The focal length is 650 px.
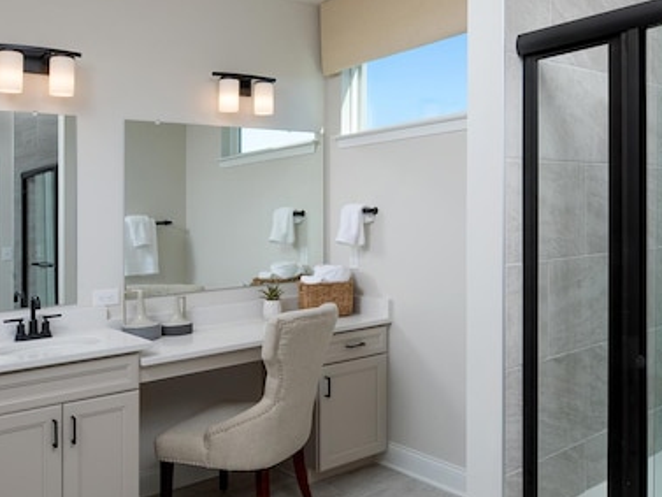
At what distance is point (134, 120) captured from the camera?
3349mm

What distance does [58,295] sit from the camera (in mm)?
3118

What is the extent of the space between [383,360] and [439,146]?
1.22 m

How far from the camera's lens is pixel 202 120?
3587 mm

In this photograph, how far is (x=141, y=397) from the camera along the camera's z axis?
3.35 metres

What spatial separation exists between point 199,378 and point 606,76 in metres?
2.56

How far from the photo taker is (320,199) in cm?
402

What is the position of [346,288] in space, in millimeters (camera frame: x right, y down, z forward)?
(93, 230, 3724)

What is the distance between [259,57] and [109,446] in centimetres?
226

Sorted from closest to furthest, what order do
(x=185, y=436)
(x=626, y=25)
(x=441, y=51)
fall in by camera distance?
(x=626, y=25), (x=185, y=436), (x=441, y=51)

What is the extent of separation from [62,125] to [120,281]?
0.80m

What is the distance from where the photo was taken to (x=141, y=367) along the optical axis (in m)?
2.79

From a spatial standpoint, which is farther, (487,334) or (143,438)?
(143,438)

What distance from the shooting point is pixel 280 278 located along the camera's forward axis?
3.88m

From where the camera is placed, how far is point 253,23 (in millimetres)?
3752

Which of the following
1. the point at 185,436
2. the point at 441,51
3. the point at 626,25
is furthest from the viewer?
the point at 441,51

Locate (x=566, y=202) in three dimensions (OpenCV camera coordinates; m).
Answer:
(0.72, -0.14, 1.95)

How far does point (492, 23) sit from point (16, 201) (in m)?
2.30

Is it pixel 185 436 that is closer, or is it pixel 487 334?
pixel 487 334

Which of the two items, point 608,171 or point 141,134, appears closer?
point 608,171

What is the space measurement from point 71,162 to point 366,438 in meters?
2.08

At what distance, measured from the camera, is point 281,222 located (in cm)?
389

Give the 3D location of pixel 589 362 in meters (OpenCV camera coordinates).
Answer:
(0.76, 0.34, 1.91)
